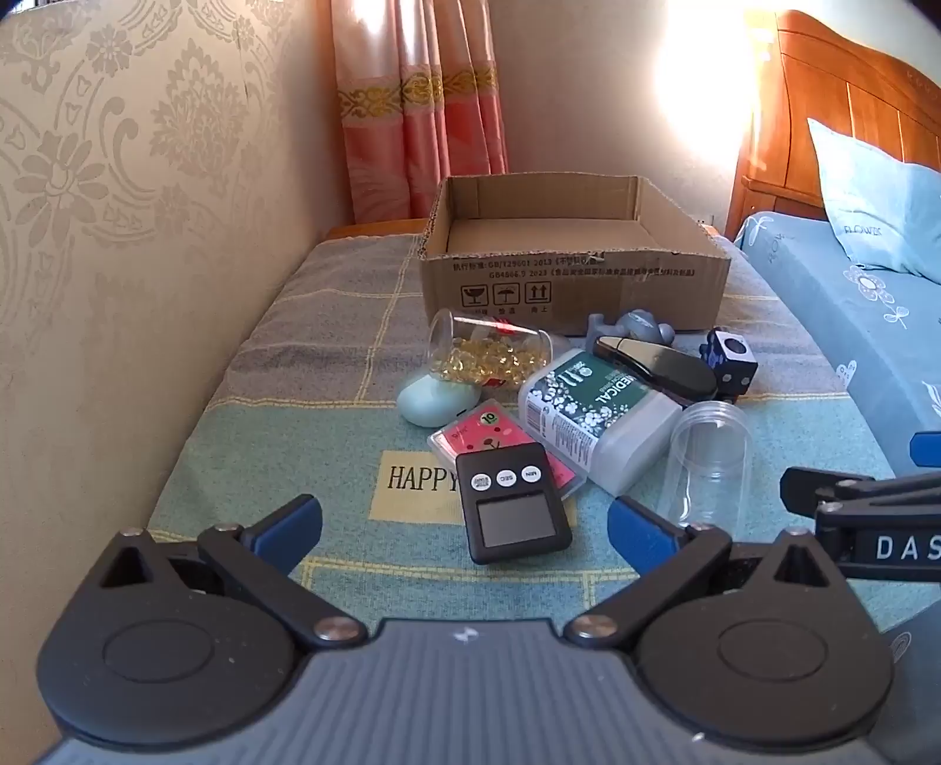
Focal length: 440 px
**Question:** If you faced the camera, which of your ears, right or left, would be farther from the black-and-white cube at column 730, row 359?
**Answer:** right

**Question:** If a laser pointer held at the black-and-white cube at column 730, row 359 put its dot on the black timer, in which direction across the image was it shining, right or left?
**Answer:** left

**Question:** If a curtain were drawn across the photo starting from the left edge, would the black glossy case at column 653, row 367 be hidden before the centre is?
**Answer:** no

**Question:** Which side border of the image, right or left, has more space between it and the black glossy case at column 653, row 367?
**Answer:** left

